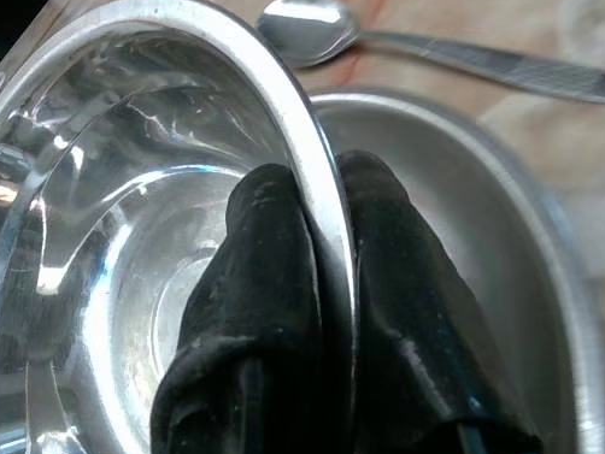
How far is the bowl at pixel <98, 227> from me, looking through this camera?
Close to 153 millimeters.

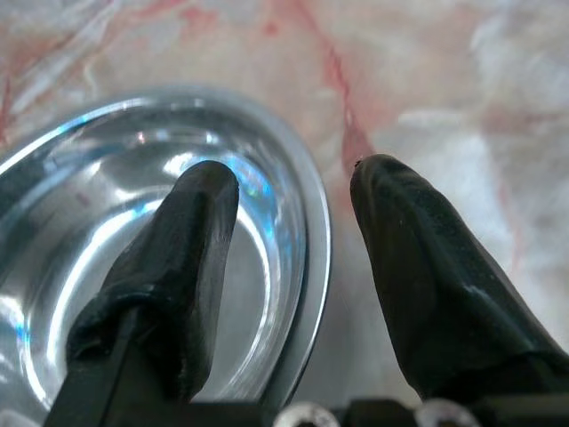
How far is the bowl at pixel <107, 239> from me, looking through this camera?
Close to 167 millimeters.

